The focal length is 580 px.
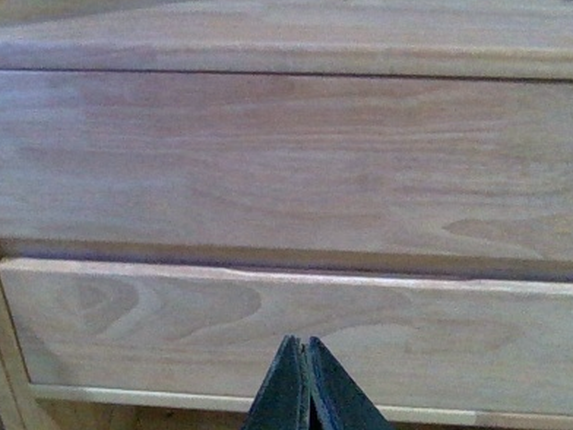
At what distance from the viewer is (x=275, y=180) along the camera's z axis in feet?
1.28

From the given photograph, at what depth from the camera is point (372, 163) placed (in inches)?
14.97

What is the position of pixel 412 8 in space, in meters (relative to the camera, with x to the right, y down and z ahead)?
(0.092, -0.151, 0.433)

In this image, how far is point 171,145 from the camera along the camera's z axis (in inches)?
14.88

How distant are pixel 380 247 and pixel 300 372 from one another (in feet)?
1.11

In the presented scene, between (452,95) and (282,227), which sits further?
(282,227)

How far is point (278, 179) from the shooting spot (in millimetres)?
389

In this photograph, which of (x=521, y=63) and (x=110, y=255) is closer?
(x=521, y=63)

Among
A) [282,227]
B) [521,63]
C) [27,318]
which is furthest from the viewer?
[27,318]

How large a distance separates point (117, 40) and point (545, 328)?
37.3 cm

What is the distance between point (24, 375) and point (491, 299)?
0.41m

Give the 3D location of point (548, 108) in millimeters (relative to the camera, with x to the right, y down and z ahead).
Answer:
(157, -63, 358)

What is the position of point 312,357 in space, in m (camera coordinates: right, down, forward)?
(0.004, 0.022, 0.091)

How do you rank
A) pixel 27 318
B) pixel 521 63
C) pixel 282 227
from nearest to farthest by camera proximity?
pixel 521 63 < pixel 282 227 < pixel 27 318

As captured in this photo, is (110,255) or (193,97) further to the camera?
(110,255)

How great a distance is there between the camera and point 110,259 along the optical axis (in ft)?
1.46

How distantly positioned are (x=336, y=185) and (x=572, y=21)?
0.19 metres

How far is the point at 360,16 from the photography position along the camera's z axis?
40.8 cm

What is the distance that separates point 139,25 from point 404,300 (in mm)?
273

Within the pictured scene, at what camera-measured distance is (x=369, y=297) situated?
17.46 inches

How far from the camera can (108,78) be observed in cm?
35.5

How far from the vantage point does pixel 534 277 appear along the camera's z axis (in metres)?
0.44

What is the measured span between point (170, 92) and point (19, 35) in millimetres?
103
